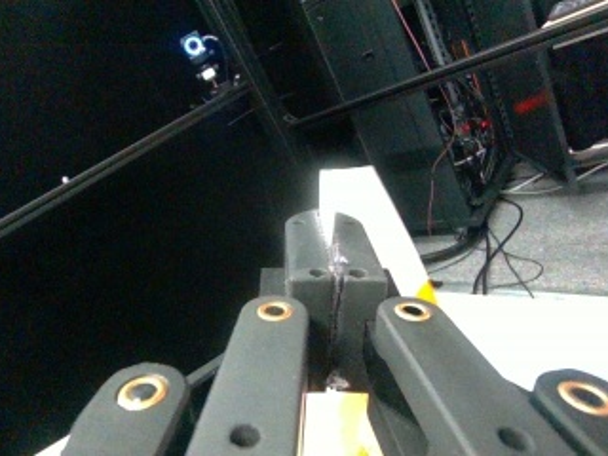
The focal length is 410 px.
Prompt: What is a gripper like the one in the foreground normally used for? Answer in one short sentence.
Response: It is used to grasp and hold objects so they can be picked up and moved.

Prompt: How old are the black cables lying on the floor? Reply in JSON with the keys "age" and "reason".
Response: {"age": null, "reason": "The age of the cables can't be told from a photo."}

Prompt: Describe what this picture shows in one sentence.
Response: A dark grey robot gripper with its fingers close together points over a white surface, with black frame bars, dark cabinets, loose cables and a grey floor in the background.

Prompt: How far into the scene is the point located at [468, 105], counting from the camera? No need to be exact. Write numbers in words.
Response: One hundred eighty-eight centimetres.

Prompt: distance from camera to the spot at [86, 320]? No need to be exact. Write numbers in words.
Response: One hundred thirteen centimetres.

